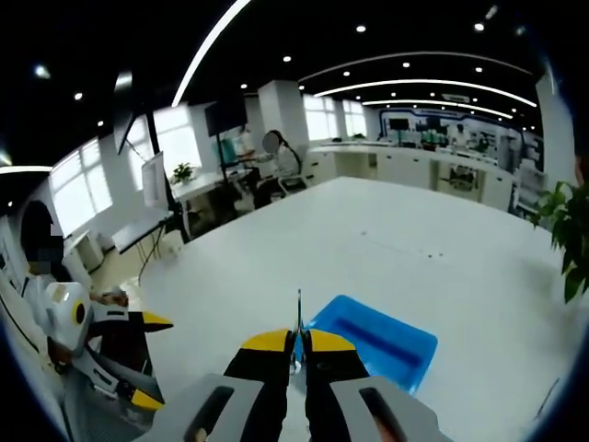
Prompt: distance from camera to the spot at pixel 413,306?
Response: 28.6 centimeters.

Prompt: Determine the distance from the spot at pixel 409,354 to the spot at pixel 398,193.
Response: 72.9 centimeters.

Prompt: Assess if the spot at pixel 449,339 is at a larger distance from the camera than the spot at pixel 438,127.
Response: No.

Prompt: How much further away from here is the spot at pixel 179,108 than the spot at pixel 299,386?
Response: 275.8 centimeters.

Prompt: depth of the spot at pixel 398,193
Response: 76.8 centimeters.

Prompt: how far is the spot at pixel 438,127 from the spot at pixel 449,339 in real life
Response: 582.3 centimeters.

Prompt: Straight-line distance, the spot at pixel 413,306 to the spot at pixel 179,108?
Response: 481.1 centimeters.

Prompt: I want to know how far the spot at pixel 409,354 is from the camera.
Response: 20.6 centimeters.

